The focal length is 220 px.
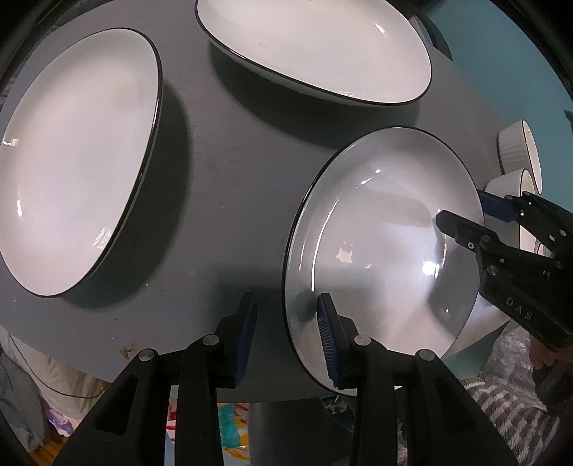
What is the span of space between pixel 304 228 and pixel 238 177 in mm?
44

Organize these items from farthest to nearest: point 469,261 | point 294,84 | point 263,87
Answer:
point 469,261, point 263,87, point 294,84

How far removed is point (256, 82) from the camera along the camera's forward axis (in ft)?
0.352

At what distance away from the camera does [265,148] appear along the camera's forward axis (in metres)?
0.114

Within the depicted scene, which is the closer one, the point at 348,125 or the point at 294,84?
the point at 294,84

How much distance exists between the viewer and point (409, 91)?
9.7cm

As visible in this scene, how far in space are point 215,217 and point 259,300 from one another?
0.053 m

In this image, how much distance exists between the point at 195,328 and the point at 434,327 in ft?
0.558

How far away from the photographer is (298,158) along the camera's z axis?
119 mm

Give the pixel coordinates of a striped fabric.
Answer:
[509, 405]

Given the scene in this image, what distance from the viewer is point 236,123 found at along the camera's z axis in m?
0.109

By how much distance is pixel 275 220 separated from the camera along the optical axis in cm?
11.9

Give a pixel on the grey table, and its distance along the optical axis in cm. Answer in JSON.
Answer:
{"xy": [222, 201], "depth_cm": 11.2}

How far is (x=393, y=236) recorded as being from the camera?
0.127 metres

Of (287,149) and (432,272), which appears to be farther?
(432,272)

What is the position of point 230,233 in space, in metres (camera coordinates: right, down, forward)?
(-0.029, -0.004, 0.115)

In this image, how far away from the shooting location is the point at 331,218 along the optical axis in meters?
0.116

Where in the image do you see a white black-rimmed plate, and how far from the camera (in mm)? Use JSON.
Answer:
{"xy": [387, 233], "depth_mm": 125}

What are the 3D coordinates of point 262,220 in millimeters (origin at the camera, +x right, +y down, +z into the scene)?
(-11, -11, 118)

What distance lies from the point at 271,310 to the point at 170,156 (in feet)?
0.345
